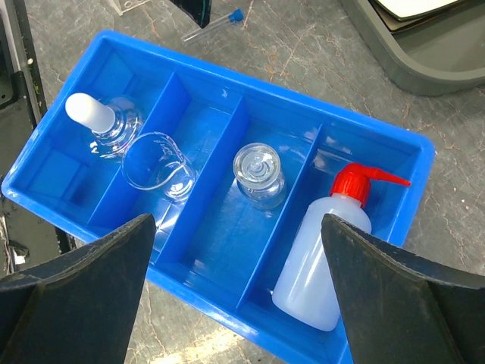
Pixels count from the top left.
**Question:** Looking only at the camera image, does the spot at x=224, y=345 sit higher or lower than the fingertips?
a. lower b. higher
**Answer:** a

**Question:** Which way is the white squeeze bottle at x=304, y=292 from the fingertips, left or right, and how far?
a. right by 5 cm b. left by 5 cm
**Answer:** a

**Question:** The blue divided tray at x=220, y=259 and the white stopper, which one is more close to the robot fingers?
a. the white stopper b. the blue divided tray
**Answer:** b

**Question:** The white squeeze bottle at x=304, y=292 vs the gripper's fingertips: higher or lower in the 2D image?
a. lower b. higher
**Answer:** a

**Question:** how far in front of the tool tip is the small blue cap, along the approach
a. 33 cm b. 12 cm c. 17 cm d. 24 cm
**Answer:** a

